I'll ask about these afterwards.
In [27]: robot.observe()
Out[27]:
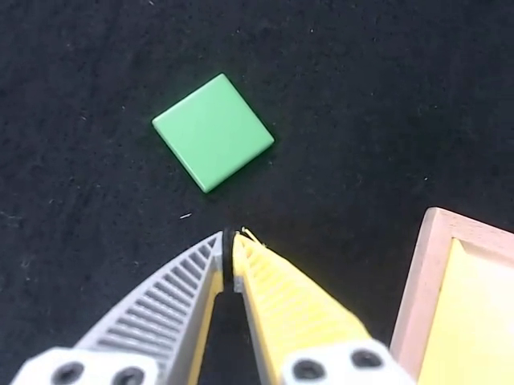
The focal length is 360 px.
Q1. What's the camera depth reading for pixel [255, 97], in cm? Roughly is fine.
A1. 15 centimetres or so.

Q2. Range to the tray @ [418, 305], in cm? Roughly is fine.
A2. About 15 centimetres from the camera.

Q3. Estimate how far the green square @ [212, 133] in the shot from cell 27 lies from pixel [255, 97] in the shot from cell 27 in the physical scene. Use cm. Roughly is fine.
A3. Looks like 3 centimetres.

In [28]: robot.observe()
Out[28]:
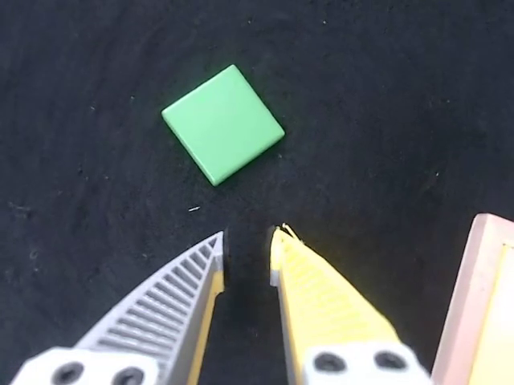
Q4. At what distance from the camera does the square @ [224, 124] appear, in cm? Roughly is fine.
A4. It's about 14 centimetres away.

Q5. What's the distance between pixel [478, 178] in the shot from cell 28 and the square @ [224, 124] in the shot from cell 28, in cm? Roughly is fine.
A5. Around 11 centimetres, point to point.

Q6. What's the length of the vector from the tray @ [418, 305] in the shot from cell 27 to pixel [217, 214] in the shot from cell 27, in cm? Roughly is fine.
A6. Around 9 centimetres.

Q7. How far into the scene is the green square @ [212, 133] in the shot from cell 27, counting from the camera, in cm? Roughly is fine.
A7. I'd estimate 14 centimetres.

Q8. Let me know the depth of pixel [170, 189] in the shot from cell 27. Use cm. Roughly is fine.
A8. I'd say 15 centimetres.

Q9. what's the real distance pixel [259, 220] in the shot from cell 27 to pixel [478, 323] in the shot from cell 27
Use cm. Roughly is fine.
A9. 10 centimetres

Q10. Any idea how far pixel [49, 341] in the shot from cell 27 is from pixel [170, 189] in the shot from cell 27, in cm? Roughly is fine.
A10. About 7 centimetres, straight-line.

